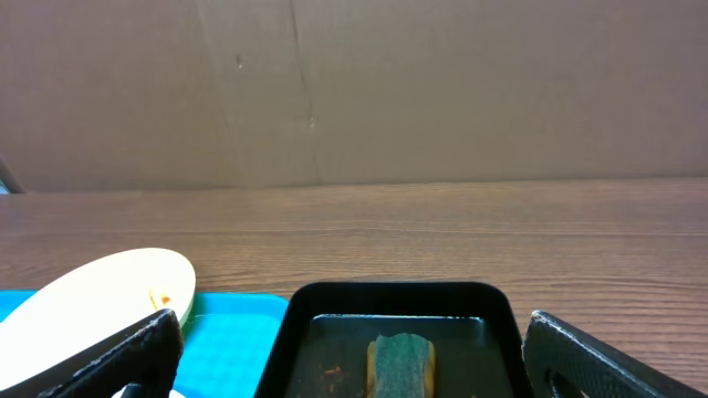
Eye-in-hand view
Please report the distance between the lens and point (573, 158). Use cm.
58.4 cm
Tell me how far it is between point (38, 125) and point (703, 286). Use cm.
105.7 cm
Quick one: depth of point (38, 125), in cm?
70.9 cm
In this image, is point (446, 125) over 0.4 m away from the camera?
Yep
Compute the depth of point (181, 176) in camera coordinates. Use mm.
705 mm
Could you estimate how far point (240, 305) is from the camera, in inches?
14.6 in
